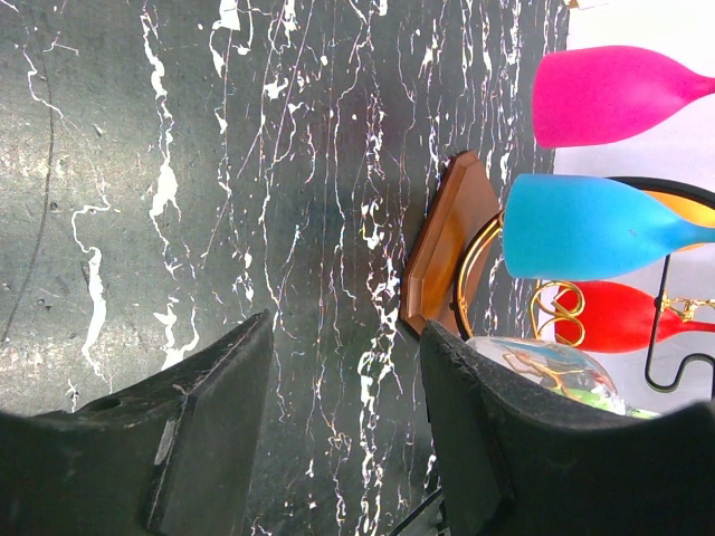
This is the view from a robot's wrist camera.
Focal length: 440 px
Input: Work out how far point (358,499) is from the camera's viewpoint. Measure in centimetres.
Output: 41.0
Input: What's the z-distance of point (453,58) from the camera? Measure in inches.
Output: 17.7
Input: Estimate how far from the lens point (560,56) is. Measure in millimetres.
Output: 372
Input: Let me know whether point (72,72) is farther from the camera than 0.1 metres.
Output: yes
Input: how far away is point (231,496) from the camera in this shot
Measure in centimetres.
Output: 10.0
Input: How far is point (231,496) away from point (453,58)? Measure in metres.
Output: 0.462
